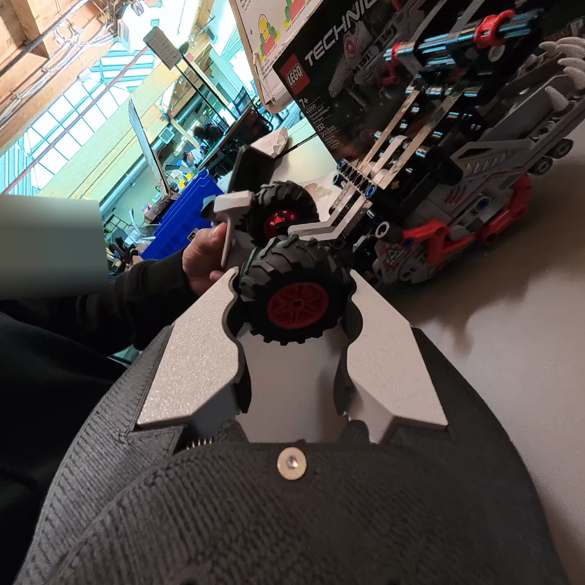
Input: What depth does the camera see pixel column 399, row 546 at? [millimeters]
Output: It's 40 mm away.
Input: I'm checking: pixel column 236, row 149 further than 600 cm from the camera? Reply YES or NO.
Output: NO
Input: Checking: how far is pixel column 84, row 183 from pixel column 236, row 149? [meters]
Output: They're about 3.660 m apart.
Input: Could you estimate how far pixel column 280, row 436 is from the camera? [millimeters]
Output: Depth: 168 mm.
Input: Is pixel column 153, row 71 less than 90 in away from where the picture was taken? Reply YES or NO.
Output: NO
